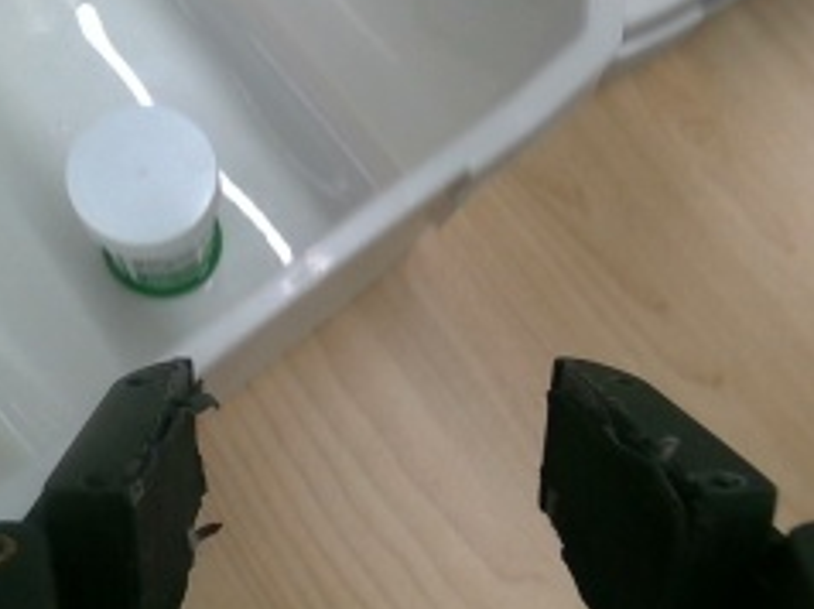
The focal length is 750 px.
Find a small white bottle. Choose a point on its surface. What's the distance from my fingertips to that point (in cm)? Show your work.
Where the fingertips would meet: pixel (372, 419), depth ≈ 11.2 cm
Small white bottle: pixel (141, 159), depth ≈ 18.9 cm
Ahead = object depth − fingertip depth = 18.9 − 11.2 = 7.7 cm
Right of the fingertips ≈ -5.3 cm
Down from the fingertips ≈ -6.2 cm
Distance = √(ahead² + right² + down²) = √(7.7² + (-5.3)² + (-6.2)²) = 11.2 cm
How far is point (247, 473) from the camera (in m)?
0.243
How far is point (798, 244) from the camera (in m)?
0.274
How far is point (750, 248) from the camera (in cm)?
27.2
